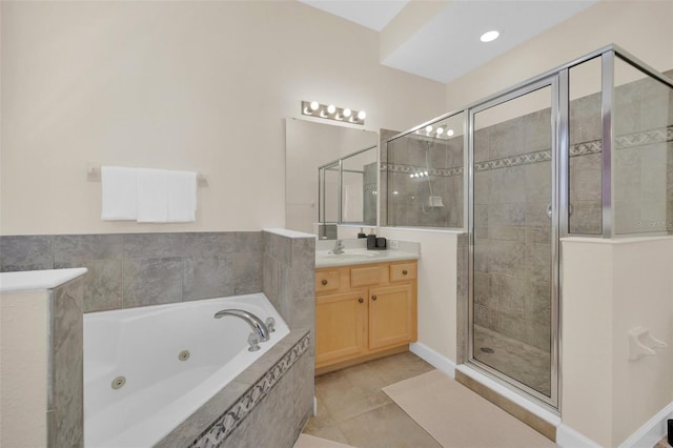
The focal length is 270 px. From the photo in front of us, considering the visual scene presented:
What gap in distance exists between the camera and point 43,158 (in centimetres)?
165

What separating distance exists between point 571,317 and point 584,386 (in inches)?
12.3

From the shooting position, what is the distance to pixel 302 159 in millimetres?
2389

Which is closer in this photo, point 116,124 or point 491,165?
point 116,124

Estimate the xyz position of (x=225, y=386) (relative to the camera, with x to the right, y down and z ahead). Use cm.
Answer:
(-41, 60, 102)

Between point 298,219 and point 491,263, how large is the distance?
5.26 ft

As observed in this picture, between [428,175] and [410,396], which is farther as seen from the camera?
[428,175]

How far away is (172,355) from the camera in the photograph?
1700 millimetres

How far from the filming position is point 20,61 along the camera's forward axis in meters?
1.60

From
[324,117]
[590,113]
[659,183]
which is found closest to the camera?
[659,183]

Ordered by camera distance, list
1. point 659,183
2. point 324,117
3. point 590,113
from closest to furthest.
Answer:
point 659,183 < point 590,113 < point 324,117

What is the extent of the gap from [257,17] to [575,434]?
3299mm

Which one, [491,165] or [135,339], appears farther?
[491,165]

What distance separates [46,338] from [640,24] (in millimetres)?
3169

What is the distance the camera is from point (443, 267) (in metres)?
2.09

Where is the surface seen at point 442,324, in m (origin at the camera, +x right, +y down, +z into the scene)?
(0.81, 0.77, 2.09)

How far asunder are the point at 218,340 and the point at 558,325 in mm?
1998

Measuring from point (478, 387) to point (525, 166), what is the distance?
5.44ft

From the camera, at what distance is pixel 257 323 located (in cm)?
145

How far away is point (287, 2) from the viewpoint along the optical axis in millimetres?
2295

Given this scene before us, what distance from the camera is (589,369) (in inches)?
49.9

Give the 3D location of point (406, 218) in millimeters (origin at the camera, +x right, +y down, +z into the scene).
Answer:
(701, -58, 2746)

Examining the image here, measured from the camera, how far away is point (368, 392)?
181 cm
